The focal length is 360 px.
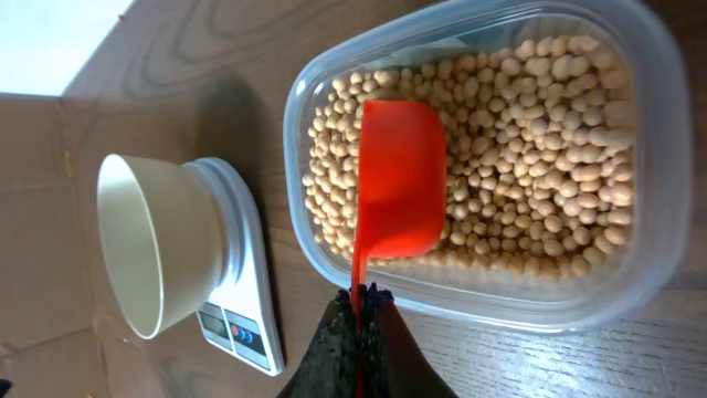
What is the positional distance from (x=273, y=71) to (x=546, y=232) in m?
0.257

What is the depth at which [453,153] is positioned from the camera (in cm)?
15.3

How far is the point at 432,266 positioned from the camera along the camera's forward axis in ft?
0.529

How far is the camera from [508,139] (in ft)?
0.453

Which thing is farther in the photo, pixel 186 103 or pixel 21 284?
pixel 21 284

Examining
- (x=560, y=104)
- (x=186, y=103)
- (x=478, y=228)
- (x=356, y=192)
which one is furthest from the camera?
(x=186, y=103)

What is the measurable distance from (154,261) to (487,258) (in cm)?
37.0

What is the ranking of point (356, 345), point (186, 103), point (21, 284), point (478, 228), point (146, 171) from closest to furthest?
point (356, 345)
point (478, 228)
point (146, 171)
point (186, 103)
point (21, 284)

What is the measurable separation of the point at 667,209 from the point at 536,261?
4.8 cm

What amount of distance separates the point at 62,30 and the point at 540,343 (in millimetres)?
749

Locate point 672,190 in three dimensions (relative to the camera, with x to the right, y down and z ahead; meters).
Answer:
(0.087, -0.002, 0.096)

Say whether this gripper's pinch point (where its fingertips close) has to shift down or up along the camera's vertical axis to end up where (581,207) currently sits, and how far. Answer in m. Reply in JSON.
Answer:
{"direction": "up", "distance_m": 0.031}

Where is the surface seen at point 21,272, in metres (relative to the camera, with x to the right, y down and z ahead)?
(-0.788, 0.181, 0.852)

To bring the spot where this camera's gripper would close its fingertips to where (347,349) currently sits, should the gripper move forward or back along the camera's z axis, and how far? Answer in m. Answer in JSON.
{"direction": "back", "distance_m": 0.024}

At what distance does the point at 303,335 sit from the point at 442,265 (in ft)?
0.709

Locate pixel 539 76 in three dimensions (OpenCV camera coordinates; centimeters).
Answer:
(6.9, -4.4, 12.9)

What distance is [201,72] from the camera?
0.396 m

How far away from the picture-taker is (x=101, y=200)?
1.193ft

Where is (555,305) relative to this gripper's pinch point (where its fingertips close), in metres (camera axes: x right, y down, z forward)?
(0.070, 0.002, 0.026)

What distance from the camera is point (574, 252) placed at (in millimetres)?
131

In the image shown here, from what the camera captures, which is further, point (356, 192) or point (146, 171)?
point (146, 171)

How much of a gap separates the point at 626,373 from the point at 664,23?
0.153m

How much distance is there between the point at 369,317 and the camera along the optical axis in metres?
0.078

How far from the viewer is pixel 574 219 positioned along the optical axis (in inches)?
5.04

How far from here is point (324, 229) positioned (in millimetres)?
194

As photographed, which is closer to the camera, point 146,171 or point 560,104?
point 560,104

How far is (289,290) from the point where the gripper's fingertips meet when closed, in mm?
253
